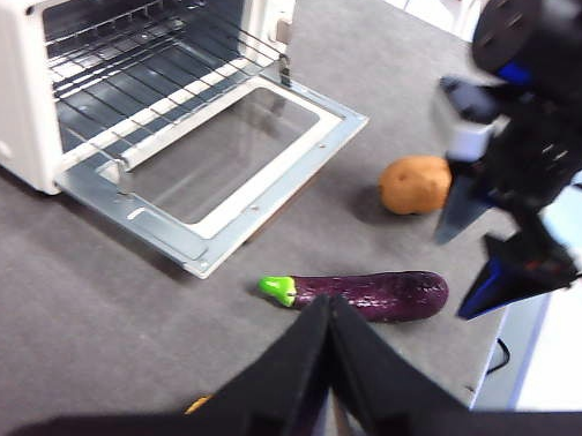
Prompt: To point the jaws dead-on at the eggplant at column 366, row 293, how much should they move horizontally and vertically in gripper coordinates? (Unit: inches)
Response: In the tool frame, pointing the fingers straight at the eggplant at column 366, row 293 calls for a shift of 1.3 inches to the right and 6.2 inches down.

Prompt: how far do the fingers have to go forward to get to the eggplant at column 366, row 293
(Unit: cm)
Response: 29.3 centimetres forward.

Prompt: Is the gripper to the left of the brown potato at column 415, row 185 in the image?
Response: Yes.

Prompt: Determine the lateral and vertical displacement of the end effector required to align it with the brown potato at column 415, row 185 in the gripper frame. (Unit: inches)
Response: Move the gripper 3.5 inches to the right and 3.8 inches down.

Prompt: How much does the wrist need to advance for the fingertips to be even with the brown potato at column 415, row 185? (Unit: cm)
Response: The brown potato at column 415, row 185 is 40.7 centimetres ahead.

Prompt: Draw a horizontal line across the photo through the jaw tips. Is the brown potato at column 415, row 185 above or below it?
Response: In the photo, the brown potato at column 415, row 185 is above the jaw tips.

